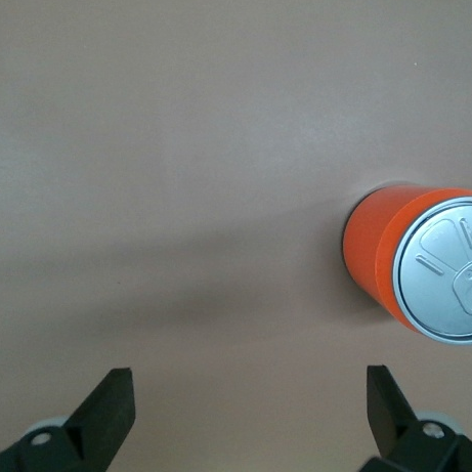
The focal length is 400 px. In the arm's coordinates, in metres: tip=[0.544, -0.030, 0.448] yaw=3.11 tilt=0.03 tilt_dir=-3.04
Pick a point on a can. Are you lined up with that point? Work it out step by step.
Can: pixel (445, 257)
Going straight down, the gripper lands at: (257, 233)
Error right in the picture ~ 0.206 m
Error up in the picture ~ -0.004 m
Picture right, in the arm's axes = (cos(yaw), sin(yaw)) = (cos(3.11), sin(3.11)) = (-1.000, 0.032)
Picture up, in the arm's axes = (-sin(yaw), cos(yaw)) = (-0.032, -1.000)
Move = error right * picture right + error up * picture up = 0.206 * (-1.000, 0.032) + (-0.004) * (-0.032, -1.000) = (-0.206, 0.011) m
New position = tip + move = (0.544, -0.030) + (-0.206, 0.011) = (0.338, -0.019) m
Distance to move = sqrt((-0.206)**2 + 0.011**2) = 0.206 m
Lined up (within 0.02 m)? 0.206 >= 0.02, so no
